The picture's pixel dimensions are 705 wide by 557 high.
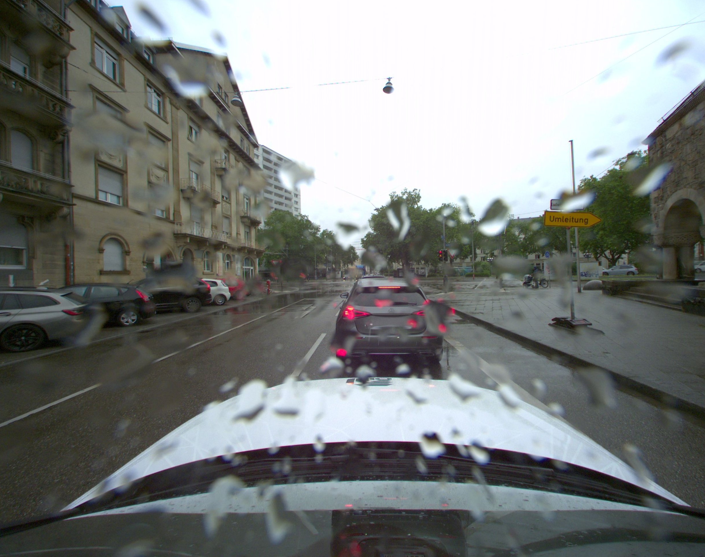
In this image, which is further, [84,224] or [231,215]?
[231,215]

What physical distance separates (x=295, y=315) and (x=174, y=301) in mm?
6034

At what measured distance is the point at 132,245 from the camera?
17452 millimetres

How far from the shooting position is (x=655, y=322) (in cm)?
617

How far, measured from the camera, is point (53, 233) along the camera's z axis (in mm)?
13220

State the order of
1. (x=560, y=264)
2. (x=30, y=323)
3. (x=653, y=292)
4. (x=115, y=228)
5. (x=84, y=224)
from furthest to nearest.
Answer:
1. (x=560, y=264)
2. (x=115, y=228)
3. (x=84, y=224)
4. (x=653, y=292)
5. (x=30, y=323)

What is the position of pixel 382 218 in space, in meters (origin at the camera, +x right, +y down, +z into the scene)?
(7.50, -14.51, 67.33)

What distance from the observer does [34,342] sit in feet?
23.3

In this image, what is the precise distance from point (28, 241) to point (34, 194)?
219 cm

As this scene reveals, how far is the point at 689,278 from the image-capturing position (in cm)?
1040

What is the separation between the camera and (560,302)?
10466mm

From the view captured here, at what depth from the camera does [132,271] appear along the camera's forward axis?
17460mm

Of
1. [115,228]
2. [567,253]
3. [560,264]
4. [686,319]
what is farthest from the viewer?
[567,253]

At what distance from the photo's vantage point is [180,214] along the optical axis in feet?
72.4

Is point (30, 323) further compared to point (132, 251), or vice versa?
point (132, 251)

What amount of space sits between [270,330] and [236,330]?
1237 millimetres

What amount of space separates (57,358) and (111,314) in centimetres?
269

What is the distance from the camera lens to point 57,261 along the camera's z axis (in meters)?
13.4

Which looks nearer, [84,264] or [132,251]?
[84,264]

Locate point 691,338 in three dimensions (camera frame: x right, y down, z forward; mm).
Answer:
(6172, 1081, 4803)

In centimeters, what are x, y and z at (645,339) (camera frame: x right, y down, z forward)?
(548, 112, 499)

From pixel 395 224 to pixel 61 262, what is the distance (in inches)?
2076

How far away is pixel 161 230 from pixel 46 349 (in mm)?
14899
